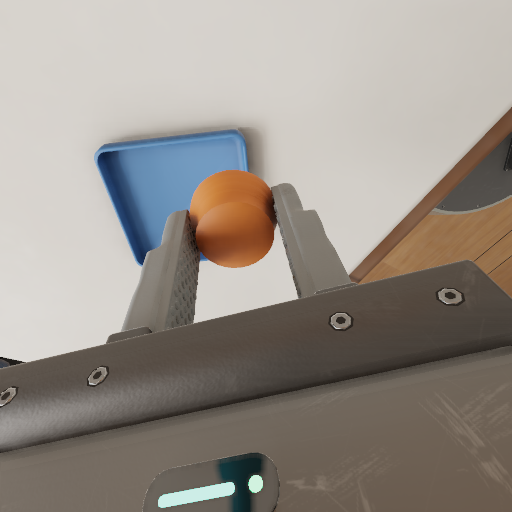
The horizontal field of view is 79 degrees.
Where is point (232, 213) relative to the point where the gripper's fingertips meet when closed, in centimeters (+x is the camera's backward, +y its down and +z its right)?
(2.6, 0.3, 0.1)

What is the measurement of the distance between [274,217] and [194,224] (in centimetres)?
3.7

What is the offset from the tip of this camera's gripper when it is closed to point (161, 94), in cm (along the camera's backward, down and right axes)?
(-8.4, -10.3, -6.1)

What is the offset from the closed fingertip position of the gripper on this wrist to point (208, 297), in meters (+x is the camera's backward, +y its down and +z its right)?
(-0.215, 0.069, -0.046)

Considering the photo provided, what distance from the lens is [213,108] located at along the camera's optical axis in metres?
0.244

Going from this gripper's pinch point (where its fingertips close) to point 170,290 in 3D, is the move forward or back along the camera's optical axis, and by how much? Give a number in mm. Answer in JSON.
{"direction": "back", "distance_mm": 50}

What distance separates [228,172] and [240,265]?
0.042m

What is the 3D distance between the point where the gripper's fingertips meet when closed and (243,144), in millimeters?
116

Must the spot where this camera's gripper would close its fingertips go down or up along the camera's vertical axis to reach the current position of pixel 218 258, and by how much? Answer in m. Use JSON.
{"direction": "down", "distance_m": 0.021}

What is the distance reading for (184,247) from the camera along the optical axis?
0.124m

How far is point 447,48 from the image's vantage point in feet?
0.767

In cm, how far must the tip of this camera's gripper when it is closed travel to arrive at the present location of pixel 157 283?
6.0

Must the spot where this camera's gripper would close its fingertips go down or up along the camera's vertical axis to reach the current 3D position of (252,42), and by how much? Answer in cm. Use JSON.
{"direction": "up", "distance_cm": 13.2}

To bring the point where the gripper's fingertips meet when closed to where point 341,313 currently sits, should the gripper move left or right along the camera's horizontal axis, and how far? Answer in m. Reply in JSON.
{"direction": "right", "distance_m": 0.027}

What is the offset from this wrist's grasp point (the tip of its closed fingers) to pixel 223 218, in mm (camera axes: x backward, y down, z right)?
(25, 5, -3)

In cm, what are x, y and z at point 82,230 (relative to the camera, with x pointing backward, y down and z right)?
(-29.8, -2.5, -16.7)

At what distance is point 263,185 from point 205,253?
4.0cm

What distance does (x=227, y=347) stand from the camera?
0.061 m

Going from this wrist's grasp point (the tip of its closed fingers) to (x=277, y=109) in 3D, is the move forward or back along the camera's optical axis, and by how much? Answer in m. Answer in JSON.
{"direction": "forward", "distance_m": 0.098}

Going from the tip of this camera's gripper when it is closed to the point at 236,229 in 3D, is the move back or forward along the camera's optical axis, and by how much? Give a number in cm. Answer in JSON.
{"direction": "back", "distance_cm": 2.2}
